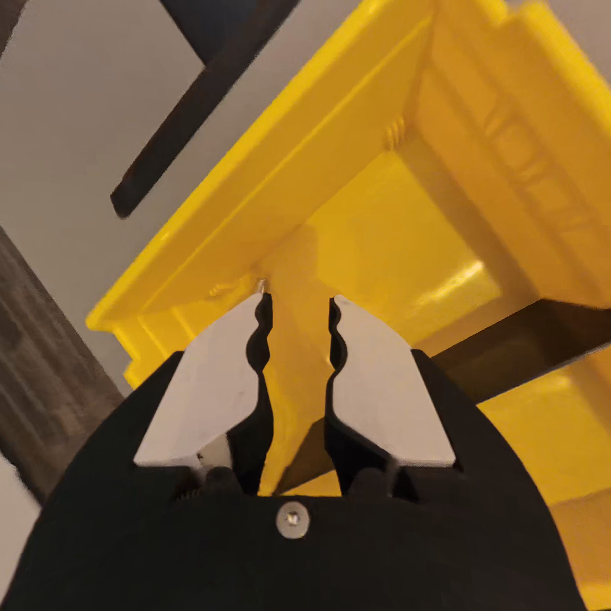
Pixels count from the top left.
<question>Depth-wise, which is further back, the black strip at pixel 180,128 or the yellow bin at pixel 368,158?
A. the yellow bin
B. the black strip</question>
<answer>B. the black strip</answer>
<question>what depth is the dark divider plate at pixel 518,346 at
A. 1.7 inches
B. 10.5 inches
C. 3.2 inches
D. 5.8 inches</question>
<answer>D. 5.8 inches</answer>
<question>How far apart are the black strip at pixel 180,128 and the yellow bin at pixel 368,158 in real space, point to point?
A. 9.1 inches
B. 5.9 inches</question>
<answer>B. 5.9 inches</answer>
